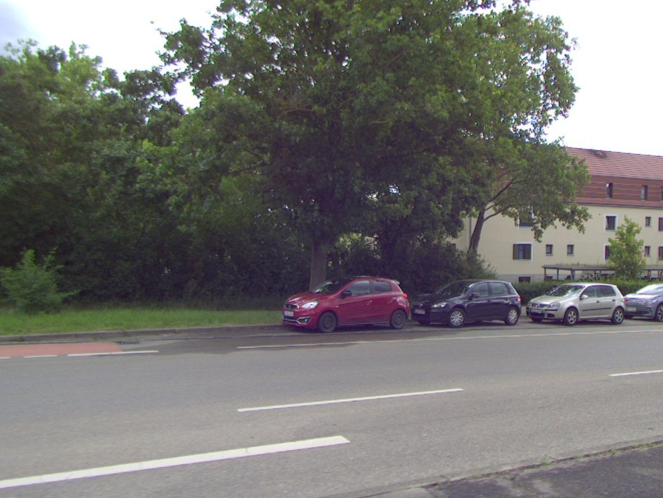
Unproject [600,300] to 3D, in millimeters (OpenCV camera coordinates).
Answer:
(9843, 1781, 19884)

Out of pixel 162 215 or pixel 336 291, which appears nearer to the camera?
pixel 336 291

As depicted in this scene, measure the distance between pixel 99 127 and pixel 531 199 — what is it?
2173cm

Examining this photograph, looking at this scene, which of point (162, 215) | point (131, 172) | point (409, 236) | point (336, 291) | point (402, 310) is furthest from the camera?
point (409, 236)

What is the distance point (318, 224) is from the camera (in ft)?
58.9

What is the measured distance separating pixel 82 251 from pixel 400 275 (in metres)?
14.5

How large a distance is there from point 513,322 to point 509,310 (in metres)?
0.53

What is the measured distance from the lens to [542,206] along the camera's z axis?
30991mm

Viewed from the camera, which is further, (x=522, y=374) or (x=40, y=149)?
(x=40, y=149)

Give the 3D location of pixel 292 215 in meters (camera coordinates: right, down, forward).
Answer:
(-1.16, -0.98, 17.94)

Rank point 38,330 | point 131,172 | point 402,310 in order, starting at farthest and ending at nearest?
point 131,172
point 402,310
point 38,330

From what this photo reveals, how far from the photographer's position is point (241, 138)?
15482 millimetres

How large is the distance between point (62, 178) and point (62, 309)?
21.3 ft

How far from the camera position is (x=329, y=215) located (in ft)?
60.7

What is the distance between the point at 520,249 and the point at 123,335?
4242 cm

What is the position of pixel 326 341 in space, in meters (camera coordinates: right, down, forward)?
(-0.08, 1.92, 12.35)

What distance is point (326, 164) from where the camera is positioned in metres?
17.7

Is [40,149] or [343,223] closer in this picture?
[343,223]

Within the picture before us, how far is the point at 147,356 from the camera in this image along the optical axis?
10083mm

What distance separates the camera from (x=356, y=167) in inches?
688

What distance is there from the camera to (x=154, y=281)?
24166 mm

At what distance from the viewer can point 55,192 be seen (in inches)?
818

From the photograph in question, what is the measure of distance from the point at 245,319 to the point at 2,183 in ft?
28.6
